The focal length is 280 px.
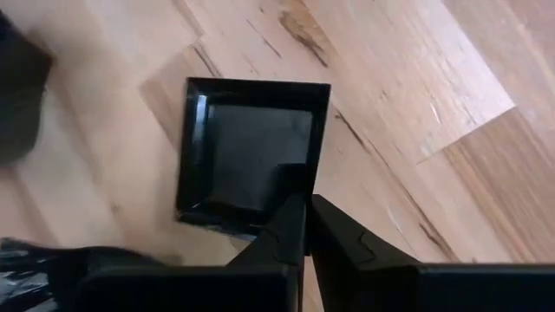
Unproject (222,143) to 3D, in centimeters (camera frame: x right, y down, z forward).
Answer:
(-2.8, -0.6, 13.1)

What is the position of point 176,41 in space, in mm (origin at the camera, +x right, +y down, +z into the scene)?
(-51, -56, 135)

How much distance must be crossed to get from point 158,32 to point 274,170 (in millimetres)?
89

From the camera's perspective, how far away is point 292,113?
123 mm

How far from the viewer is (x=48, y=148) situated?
0.152 metres

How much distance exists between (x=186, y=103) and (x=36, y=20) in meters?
0.102

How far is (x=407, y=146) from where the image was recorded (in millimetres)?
116

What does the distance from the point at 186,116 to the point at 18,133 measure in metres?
0.087

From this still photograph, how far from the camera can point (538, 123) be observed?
0.351 feet

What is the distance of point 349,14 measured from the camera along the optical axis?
11.9 centimetres

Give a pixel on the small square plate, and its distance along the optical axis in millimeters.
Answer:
(253, 151), 128 millimeters

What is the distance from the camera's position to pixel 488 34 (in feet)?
0.357

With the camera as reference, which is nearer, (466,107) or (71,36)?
(466,107)

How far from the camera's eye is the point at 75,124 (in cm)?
14.8

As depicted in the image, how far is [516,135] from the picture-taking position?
0.356 ft

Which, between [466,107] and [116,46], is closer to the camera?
[466,107]

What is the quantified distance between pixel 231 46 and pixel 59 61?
0.319 feet

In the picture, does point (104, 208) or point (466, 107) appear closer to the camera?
point (466, 107)
